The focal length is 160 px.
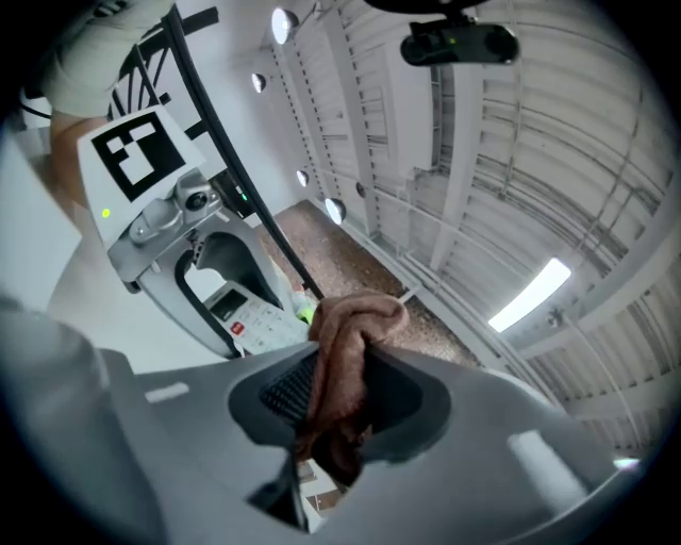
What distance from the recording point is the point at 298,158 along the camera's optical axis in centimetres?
499.8

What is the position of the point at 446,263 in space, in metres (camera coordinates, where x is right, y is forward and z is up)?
(1.812, 2.501, 0.042)

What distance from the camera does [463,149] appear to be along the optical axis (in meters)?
1.093

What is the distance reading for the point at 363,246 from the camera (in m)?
3.901

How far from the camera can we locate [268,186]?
510.6cm

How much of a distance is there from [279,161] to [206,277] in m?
5.968

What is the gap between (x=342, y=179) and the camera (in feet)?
13.598

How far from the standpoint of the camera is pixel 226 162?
657 millimetres

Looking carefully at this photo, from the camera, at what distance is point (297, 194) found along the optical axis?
576.9 centimetres

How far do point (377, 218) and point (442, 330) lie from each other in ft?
8.841

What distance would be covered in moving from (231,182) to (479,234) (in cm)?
661.3

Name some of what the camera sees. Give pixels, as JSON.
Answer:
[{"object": "cloth", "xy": [343, 367]}]

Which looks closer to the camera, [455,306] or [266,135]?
[455,306]

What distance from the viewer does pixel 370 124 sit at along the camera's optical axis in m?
2.133

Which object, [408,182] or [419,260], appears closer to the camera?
[408,182]

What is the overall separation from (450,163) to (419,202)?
2.755 feet

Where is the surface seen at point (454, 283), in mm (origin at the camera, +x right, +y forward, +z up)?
(1995, 2489, -314)
